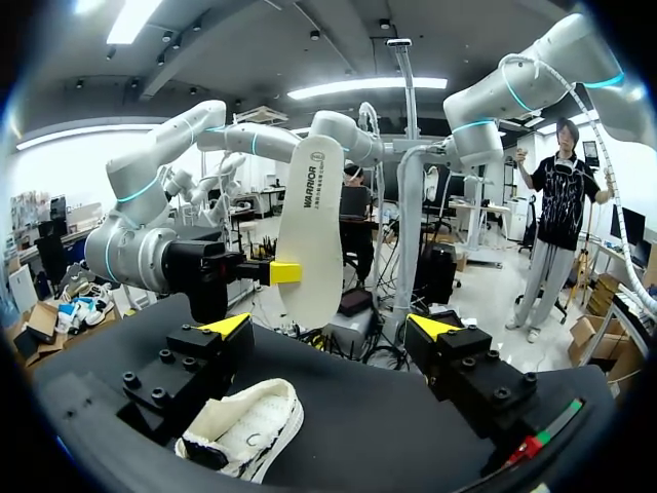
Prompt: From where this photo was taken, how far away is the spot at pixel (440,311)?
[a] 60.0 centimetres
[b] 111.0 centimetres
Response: [b] 111.0 centimetres

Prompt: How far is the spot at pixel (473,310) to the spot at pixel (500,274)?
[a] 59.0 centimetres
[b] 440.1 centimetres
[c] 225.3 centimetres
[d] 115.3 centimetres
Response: [d] 115.3 centimetres

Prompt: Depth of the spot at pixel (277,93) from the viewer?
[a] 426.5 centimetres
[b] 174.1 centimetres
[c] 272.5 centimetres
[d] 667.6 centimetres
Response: [a] 426.5 centimetres

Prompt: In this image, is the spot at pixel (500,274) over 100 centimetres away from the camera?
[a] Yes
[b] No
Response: [a] Yes

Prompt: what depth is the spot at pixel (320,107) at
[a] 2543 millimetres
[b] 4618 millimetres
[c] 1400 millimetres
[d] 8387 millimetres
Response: [b] 4618 millimetres

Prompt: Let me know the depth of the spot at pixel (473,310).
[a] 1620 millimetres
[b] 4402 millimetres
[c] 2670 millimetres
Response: [a] 1620 millimetres

